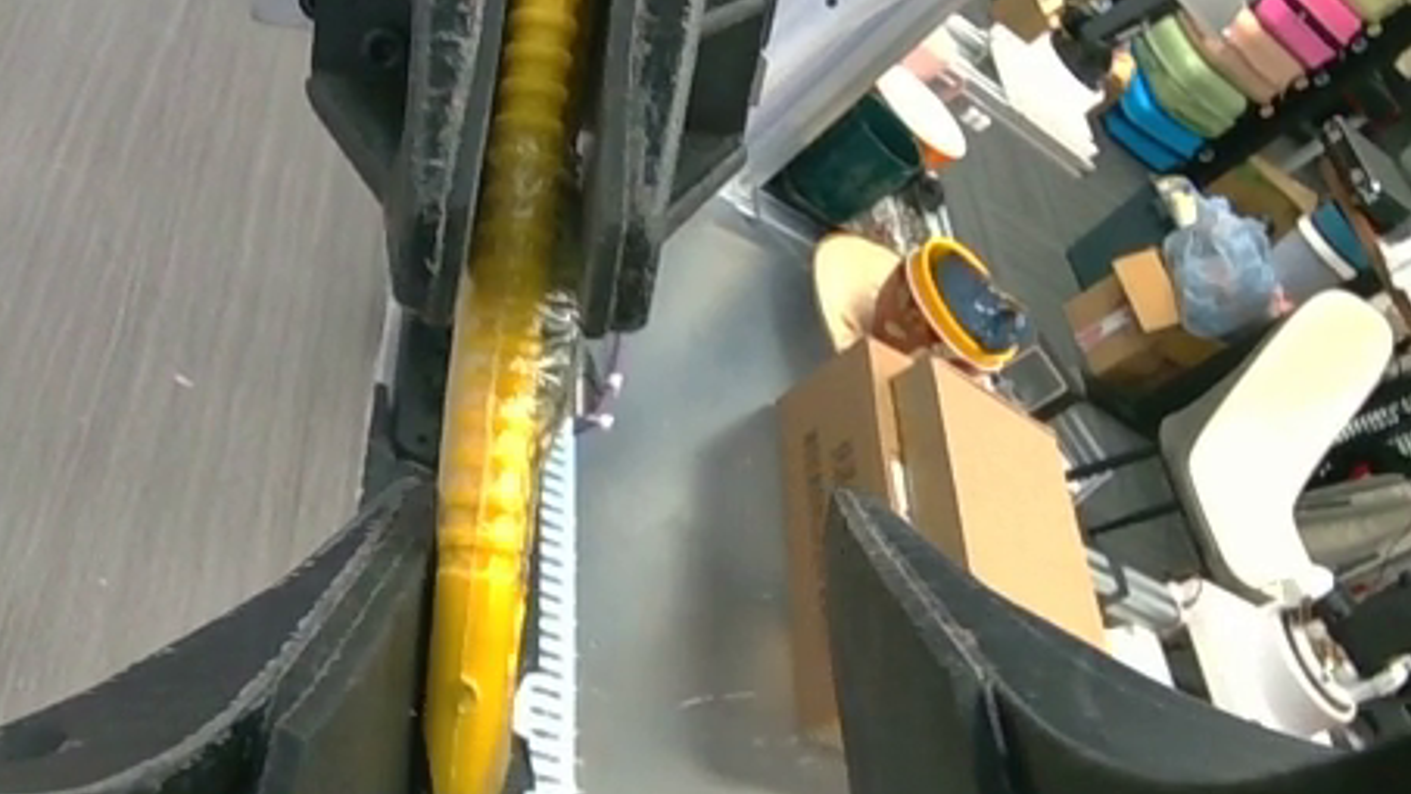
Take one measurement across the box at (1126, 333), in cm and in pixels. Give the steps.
Actual span ≈ 30.1 cm
Opposite edges: (1085, 361), (1175, 300)
Span in the image = √((1175 - 1085)² + (361 - 300)²) = 109 px
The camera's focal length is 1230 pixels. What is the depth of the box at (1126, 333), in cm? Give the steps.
Depth = focal length × actual span / span in the image = 1230 × 30.1 / 109 = 339.7 cm
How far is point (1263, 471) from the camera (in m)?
2.535
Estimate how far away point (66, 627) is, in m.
0.484
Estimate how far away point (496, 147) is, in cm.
13.4
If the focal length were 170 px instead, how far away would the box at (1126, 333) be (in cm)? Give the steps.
Depth = focal length × actual span / span in the image = 170 × 30.1 / 109 = 46.9 cm
